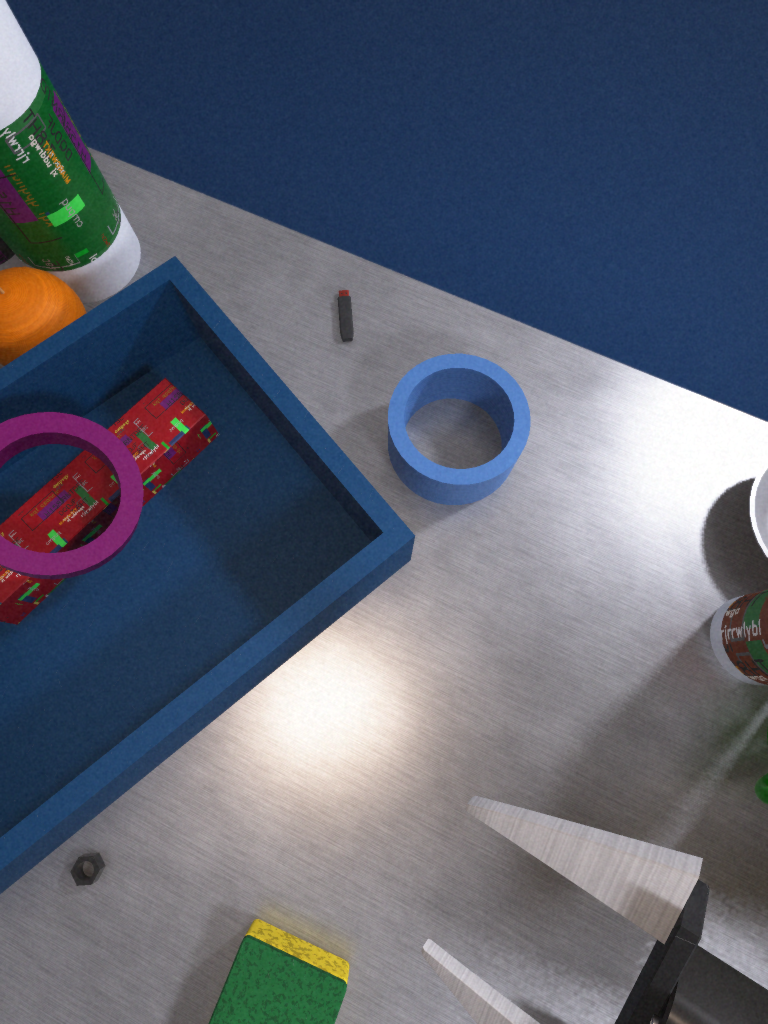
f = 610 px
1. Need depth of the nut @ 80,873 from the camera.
around 0.39 metres
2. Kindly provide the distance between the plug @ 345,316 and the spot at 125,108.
around 1.78 metres
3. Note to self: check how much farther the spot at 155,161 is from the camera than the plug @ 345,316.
around 1.23 metres
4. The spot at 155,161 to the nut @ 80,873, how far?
around 1.86 metres
